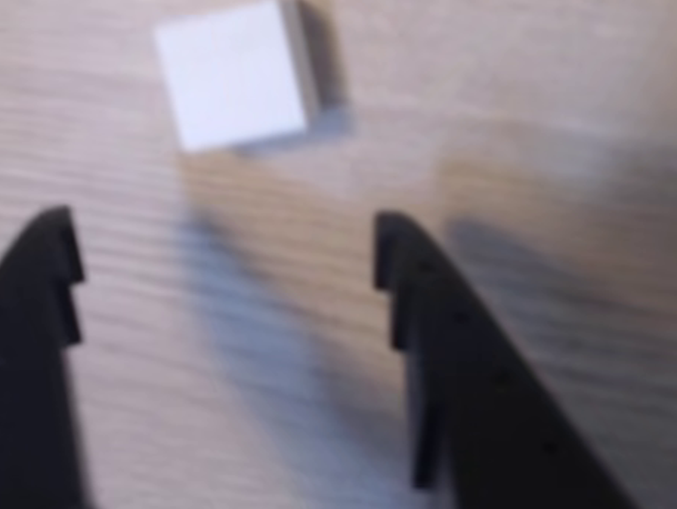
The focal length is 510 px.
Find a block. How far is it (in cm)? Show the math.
Pixel: (235, 62)
Opposite edges: (224, 10), (253, 141)
Apparent span = sqrt((253 - 224)^2 + (141 - 10)^2) = 134 px
Physical span ≈ 3.0 cm
Distance from the camera = focal length * physical span / apparent span = 510 * 3.0 / 134 = 11.4 cm
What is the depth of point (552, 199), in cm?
13.1
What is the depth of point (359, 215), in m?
0.14
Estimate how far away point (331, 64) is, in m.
0.13
